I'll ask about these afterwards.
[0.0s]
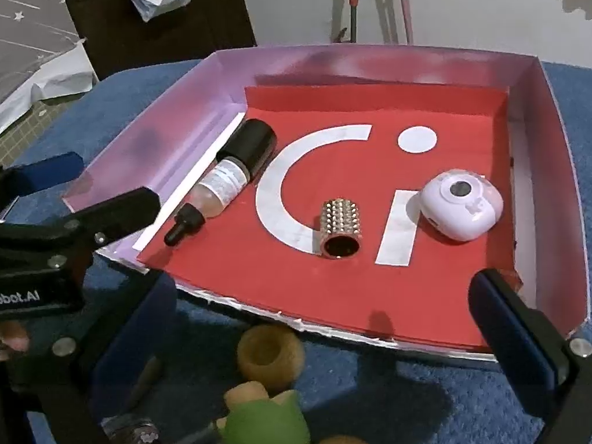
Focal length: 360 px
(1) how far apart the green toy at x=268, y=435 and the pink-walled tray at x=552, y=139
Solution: 22.0 centimeters
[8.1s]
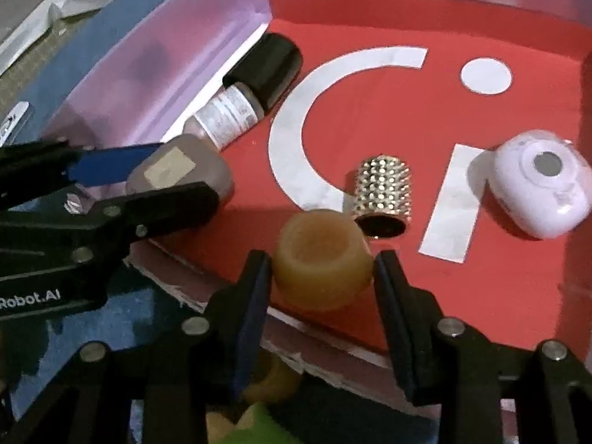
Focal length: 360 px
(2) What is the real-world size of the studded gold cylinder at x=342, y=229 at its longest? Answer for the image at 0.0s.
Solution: 3.7 centimeters
